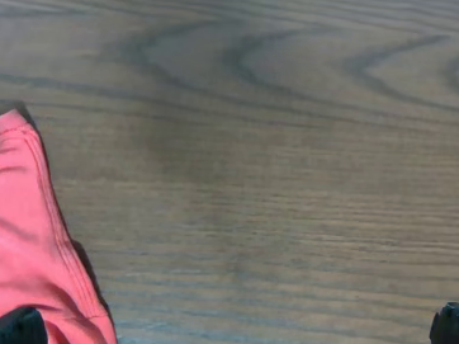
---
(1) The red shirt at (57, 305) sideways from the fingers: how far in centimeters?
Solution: 13.1 cm to the left, more or less.
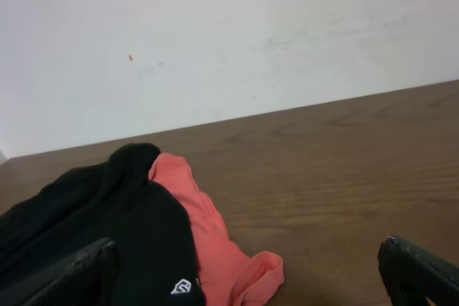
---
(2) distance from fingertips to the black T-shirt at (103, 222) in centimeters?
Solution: I estimate 33.7 cm.
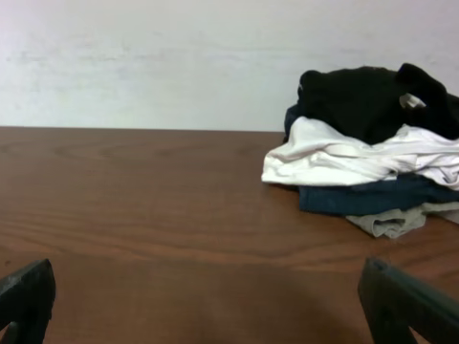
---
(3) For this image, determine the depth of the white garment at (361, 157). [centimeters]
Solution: Maybe 36.7 cm.
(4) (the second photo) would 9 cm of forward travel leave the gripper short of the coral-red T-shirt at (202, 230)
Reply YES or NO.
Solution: YES
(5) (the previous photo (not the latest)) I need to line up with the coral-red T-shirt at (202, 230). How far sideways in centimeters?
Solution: Estimate: 5.6 cm to the left.
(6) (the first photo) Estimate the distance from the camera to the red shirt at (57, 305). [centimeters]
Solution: Close to 29.6 cm.
